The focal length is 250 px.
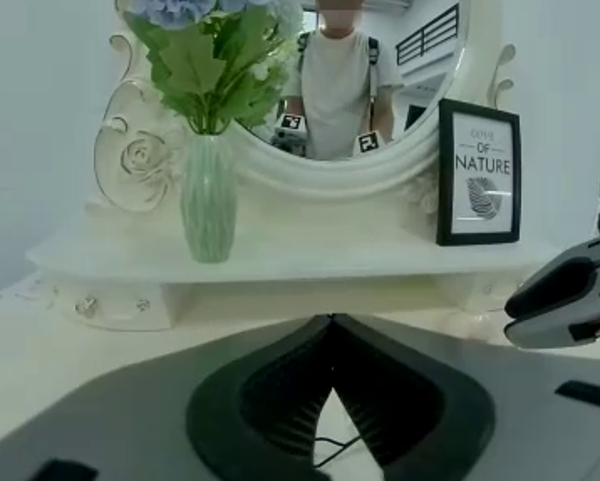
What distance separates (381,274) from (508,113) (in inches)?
12.75

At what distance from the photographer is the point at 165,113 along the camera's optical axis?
283 mm

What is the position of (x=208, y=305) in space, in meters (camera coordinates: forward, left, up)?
(0.333, 0.121, -0.088)

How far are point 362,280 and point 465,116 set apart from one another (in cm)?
29.2

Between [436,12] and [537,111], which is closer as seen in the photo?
[537,111]

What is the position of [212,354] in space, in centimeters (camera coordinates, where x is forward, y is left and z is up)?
(8.7, 3.1, -4.1)

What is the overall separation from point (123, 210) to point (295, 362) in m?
0.354

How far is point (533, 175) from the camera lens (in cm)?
37.7

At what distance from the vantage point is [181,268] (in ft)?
0.812

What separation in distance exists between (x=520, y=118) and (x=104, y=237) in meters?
0.696

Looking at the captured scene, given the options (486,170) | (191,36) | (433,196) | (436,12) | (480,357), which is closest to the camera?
(480,357)

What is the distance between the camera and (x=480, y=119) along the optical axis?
0.284 meters

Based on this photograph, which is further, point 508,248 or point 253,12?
point 508,248

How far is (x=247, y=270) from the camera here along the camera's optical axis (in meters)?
0.256

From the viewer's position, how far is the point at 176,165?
31.2 cm

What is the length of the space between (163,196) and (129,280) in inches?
5.42

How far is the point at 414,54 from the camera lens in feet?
11.774

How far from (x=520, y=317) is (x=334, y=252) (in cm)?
20.3

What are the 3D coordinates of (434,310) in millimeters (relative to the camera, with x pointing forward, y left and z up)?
(330, -187, -105)

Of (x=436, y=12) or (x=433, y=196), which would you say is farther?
(x=436, y=12)

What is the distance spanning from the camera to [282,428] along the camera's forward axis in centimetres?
8.0

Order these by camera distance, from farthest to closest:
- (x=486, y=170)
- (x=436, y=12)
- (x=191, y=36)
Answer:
(x=436, y=12), (x=486, y=170), (x=191, y=36)

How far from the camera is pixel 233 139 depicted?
0.960 feet
